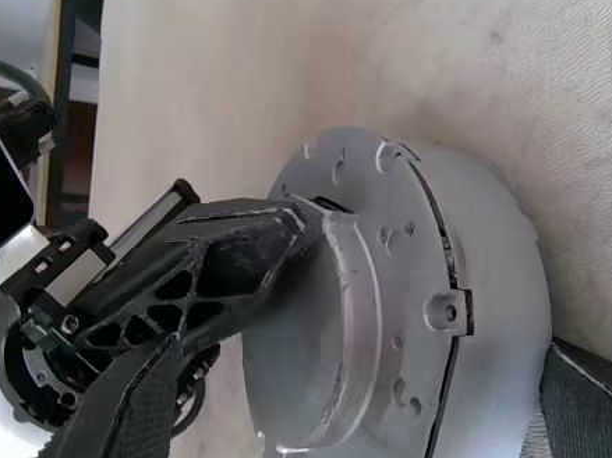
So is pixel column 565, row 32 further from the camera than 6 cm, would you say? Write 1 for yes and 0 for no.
1
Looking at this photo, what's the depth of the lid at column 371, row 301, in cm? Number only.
10.3
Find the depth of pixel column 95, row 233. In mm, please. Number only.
154
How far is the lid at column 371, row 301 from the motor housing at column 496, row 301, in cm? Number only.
2.3
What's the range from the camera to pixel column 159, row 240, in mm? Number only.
126
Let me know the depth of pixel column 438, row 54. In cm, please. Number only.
15.4
